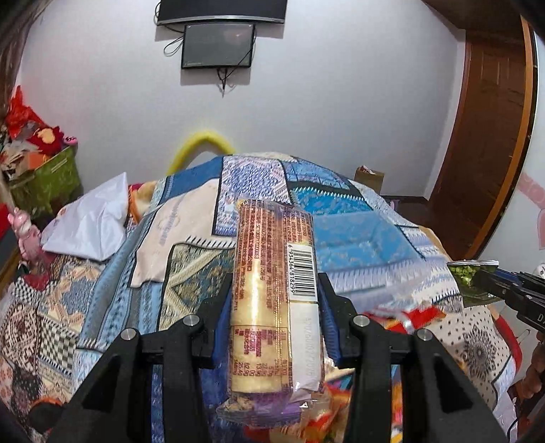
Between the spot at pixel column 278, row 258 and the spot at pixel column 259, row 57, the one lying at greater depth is the spot at pixel column 259, row 57.
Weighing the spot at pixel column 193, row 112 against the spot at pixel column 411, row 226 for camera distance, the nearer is the spot at pixel column 411, row 226.
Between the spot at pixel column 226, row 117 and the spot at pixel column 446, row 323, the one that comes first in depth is the spot at pixel column 446, row 323.
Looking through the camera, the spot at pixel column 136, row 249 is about 386 millimeters away.
